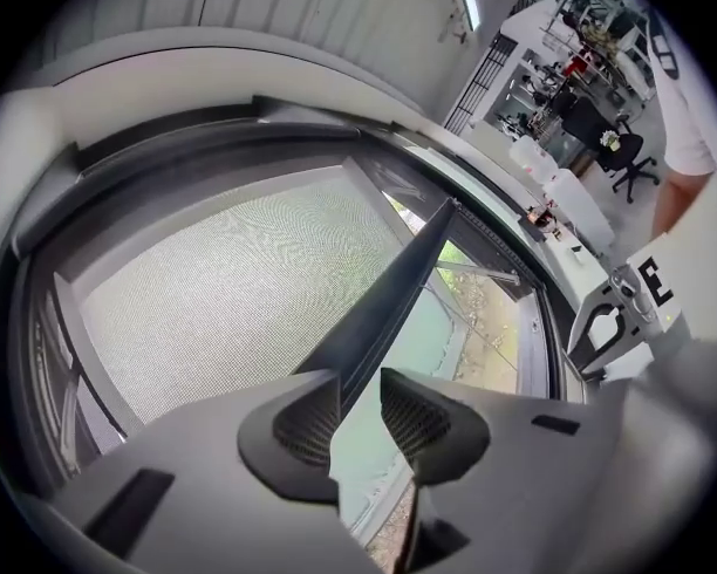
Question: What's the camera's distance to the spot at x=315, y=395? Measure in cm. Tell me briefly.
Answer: Depth: 8.7 cm.

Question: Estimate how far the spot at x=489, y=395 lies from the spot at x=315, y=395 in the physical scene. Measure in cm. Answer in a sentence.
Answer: It comes to 8.6 cm.

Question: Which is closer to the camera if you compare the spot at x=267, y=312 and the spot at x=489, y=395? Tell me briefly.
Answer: Should be the spot at x=489, y=395.

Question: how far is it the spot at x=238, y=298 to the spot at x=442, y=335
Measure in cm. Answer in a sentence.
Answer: It comes to 61.1 cm.

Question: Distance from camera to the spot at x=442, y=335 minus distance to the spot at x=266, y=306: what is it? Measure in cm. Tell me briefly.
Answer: 28.2 cm farther.

